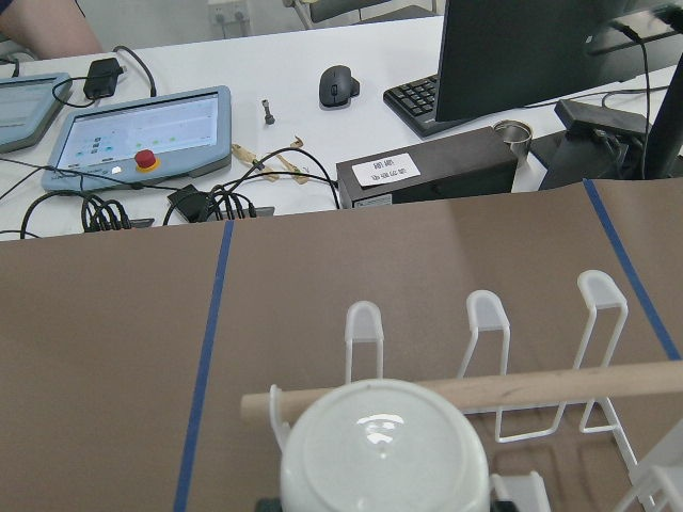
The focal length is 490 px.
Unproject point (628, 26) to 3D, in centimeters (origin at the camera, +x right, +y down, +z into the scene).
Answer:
(32.5, -26.1, 56.0)

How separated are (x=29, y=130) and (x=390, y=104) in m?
0.636

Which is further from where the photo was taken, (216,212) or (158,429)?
(216,212)

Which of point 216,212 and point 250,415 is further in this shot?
point 216,212

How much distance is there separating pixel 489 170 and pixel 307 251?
0.278 metres

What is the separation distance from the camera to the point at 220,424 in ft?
1.320

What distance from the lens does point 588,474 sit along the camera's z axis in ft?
1.159

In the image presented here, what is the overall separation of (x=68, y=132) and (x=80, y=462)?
649 mm

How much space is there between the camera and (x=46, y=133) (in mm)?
900

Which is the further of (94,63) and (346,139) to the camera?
(94,63)

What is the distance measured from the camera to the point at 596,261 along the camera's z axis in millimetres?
476

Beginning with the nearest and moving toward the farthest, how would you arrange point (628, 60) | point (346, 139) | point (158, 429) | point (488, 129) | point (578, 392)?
point (578, 392) → point (158, 429) → point (628, 60) → point (488, 129) → point (346, 139)

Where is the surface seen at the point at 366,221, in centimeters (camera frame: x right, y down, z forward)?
(2.6, -3.6, 54.0)

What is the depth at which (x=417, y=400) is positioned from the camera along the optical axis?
145mm

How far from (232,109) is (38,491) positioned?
2.267ft

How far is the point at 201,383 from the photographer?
428 mm

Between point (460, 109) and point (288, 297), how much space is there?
1.000 feet

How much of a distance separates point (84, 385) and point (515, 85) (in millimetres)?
552

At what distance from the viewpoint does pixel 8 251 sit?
55.9 centimetres

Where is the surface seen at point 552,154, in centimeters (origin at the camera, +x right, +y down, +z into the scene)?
(31.2, -14.9, 73.4)

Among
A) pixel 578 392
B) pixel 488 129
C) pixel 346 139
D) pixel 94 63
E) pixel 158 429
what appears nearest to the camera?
pixel 578 392

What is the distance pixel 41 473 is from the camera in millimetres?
388

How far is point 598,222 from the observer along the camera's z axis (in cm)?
50.8
